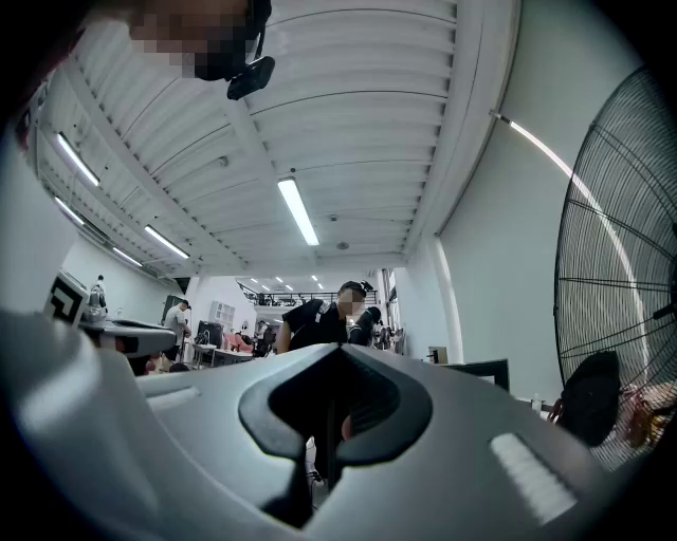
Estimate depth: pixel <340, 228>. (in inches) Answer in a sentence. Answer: The camera sees pixel <340, 228> at a depth of 104.0 in.
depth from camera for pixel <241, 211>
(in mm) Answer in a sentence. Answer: From the viewpoint of this photo, pixel <241, 211> is 2187 mm away.
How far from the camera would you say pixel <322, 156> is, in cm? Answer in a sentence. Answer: Pixel <322, 156> appears at a camera distance of 152.2 cm.
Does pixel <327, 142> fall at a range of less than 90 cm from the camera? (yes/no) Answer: no
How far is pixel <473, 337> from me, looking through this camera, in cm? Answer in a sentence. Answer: Seen from the camera, pixel <473, 337> lies at a depth of 137.7 cm.
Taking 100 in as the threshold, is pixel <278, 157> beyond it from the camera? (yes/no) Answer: no
